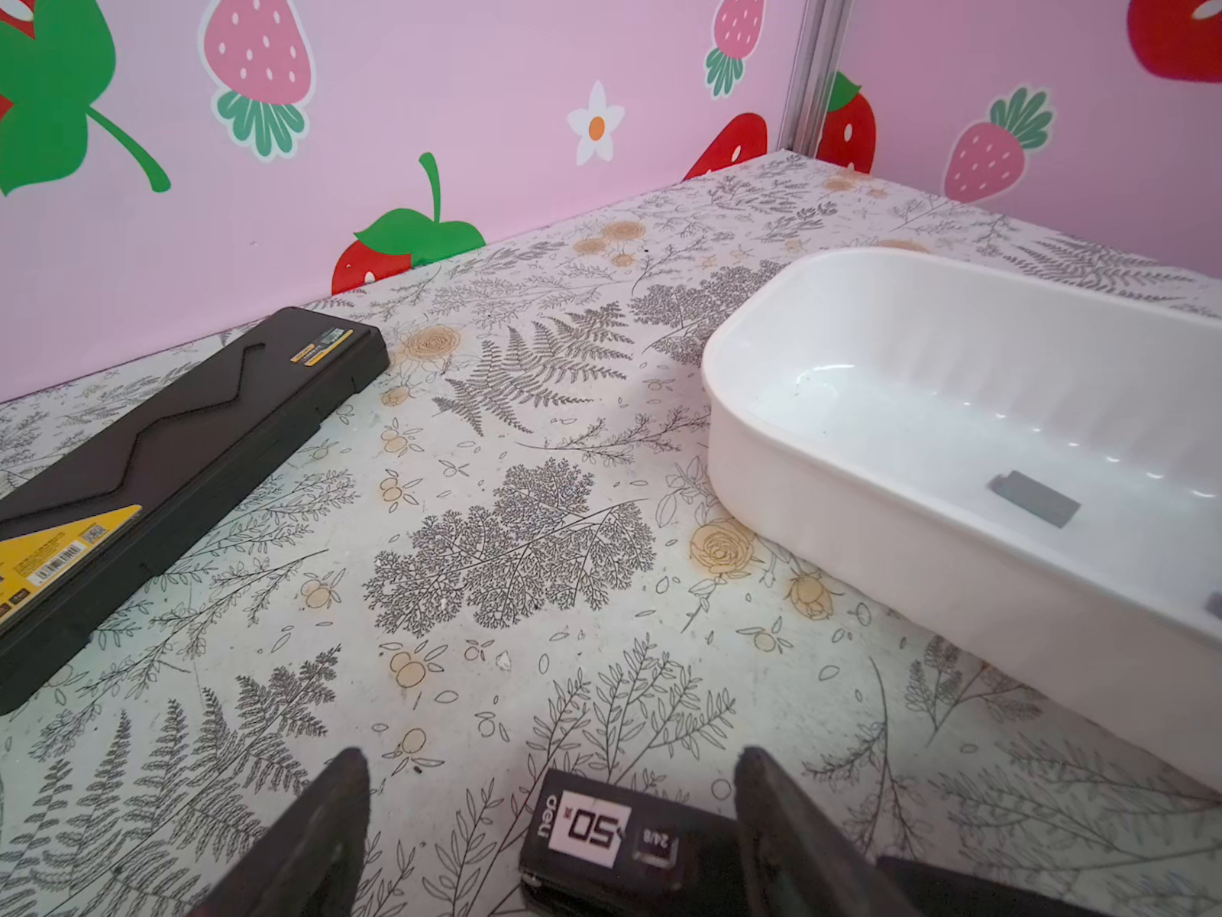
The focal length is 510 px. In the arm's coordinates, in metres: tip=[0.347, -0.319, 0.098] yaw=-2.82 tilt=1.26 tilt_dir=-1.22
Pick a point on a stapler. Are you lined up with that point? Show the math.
Stapler: at (597, 830)
Going straight down, the gripper lands at: (570, 853)
Error right in the picture ≈ 0.008 m
Error up in the picture ≈ 0.005 m
Picture right, in the arm's axes = (cos(yaw), sin(yaw)) = (cos(-2.82), sin(-2.82)) = (-0.949, -0.316)
Picture up, in the arm's axes = (-sin(yaw), cos(yaw)) = (0.316, -0.949)
Move = error right × picture right + error up × picture up = 0.008 × (-0.949, -0.316) + 0.005 × (0.316, -0.949) = (-0.006, -0.007) m
Goal = tip + move = (0.347, -0.319) + (-0.006, -0.007) = (0.341, -0.326) m
Length of the move = √((-0.006)² + (-0.007)²) = 0.009 m
Lined up (within 0.02 m)? 0.009 < 0.02, so yes
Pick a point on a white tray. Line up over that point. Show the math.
White tray: at (794, 509)
Going straight down, the gripper lands at: (570, 853)
Error right in the picture ≈ 0.091 m
Error up in the picture ≈ 0.102 m
Picture right, in the arm's axes = (cos(yaw), sin(yaw)) = (cos(-2.82), sin(-2.82)) = (-0.949, -0.316)
Picture up, in the arm's axes = (-sin(yaw), cos(yaw)) = (0.316, -0.949)
Move = error right × picture right + error up × picture up = 0.091 × (-0.949, -0.316) + 0.102 × (0.316, -0.949) = (-0.054, -0.126) m
Goal = tip + move = (0.347, -0.319) + (-0.054, -0.126) = (0.293, -0.445) m
Length of the move = √((-0.054)² + (-0.126)²) = 0.137 m
Lined up to begin with (within 0.02 m)? 0.137 ≥ 0.02, so no
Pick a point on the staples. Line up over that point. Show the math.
Staples: at (1032, 499)
Going straight down, the gripper lands at: (570, 853)
Error right in the picture ≈ 0.206 m
Error up in the picture ≈ 0.123 m
Picture right, in the arm's axes = (cos(yaw), sin(yaw)) = (cos(-2.82), sin(-2.82)) = (-0.949, -0.316)
Picture up, in the arm's axes = (-sin(yaw), cos(yaw)) = (0.316, -0.949)
Move = error right × picture right + error up × picture up = 0.206 × (-0.949, -0.316) + 0.123 × (0.316, -0.949) = (-0.157, -0.182) m
Goal = tip + move = (0.347, -0.319) + (-0.157, -0.182) = (0.190, -0.501) m
Length of the move = √((-0.157)² + (-0.182)²) = 0.240 m
Lined up to begin with (within 0.02 m)? 0.240 ≥ 0.02, so no
